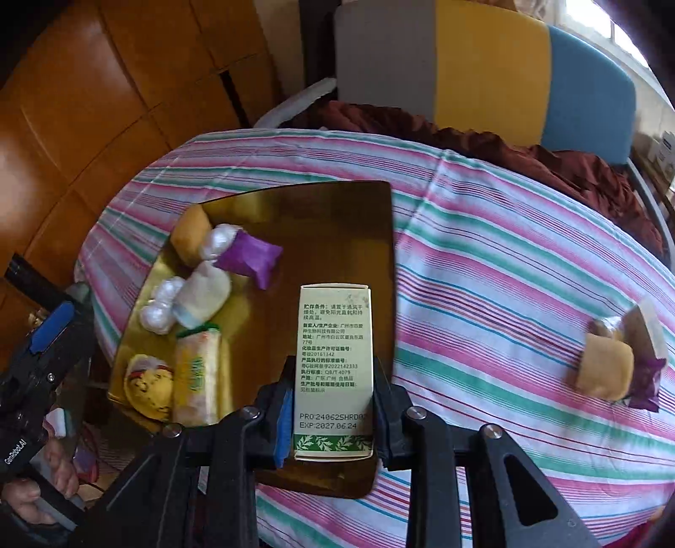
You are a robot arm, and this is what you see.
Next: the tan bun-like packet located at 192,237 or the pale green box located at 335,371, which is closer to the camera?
pale green box
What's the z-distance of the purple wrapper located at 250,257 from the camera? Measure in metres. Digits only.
0.264
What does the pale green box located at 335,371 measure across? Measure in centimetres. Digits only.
3.0
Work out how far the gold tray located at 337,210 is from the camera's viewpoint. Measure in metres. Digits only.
0.294
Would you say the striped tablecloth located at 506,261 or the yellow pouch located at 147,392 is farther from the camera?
striped tablecloth
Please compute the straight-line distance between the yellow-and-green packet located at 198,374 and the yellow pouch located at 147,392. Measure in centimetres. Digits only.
5.6
